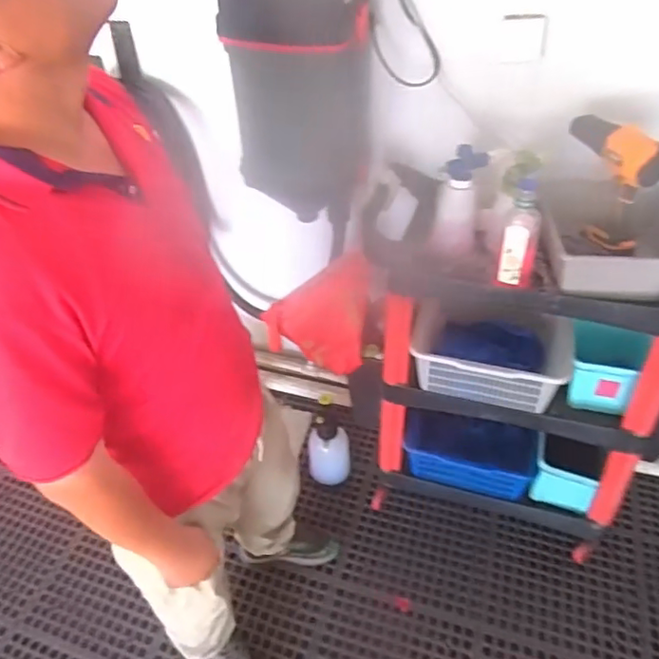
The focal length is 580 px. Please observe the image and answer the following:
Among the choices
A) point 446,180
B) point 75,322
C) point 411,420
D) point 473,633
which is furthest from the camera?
point 411,420

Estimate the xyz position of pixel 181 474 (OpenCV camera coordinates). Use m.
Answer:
(-0.218, 0.213, 0.850)

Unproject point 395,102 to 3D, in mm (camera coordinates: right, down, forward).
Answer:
(165, -571, 1442)

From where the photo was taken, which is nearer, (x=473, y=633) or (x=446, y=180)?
(x=446, y=180)

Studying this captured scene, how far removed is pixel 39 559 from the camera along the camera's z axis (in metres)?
1.737

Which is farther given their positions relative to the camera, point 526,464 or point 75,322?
point 526,464

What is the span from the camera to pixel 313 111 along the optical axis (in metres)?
1.429

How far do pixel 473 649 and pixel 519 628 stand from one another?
137 mm

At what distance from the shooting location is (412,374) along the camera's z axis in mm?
1497

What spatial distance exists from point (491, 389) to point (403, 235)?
0.480 meters

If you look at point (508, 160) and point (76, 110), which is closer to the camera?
point (76, 110)

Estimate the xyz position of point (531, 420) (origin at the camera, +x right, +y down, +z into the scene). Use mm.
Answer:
(510, 229, 1495)

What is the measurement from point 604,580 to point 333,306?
1.049 meters

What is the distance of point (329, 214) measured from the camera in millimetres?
1670

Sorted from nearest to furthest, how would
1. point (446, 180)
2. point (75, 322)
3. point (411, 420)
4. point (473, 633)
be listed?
point (75, 322) → point (446, 180) → point (473, 633) → point (411, 420)

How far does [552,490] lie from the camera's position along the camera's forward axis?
165.0cm

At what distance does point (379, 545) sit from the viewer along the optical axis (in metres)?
1.733

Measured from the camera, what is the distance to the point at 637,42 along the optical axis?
50.91 inches

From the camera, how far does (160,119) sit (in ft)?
5.792

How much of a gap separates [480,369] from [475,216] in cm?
37.2

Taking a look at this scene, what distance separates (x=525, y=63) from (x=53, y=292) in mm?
1259

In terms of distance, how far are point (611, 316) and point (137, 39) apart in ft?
4.783

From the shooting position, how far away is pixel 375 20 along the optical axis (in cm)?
139.2
